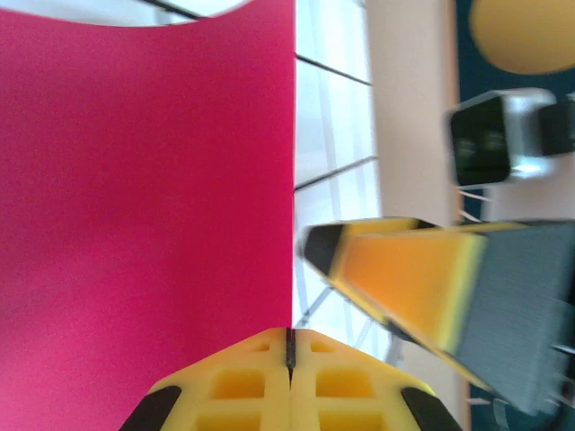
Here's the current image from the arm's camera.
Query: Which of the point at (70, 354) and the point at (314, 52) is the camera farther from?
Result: My answer is the point at (314, 52).
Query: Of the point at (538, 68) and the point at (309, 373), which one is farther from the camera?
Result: The point at (538, 68) lies farther out.
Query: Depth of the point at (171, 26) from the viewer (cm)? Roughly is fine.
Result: It's 15 cm away.
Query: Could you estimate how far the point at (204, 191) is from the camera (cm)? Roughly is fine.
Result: I'd estimate 17 cm.
